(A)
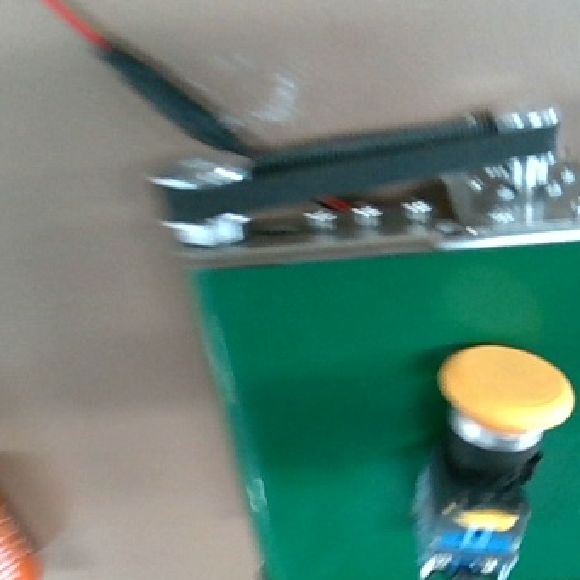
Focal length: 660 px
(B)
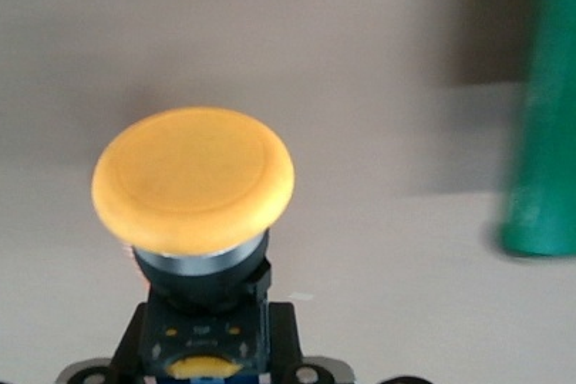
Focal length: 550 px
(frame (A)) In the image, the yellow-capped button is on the right.
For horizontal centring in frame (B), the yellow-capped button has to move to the right.
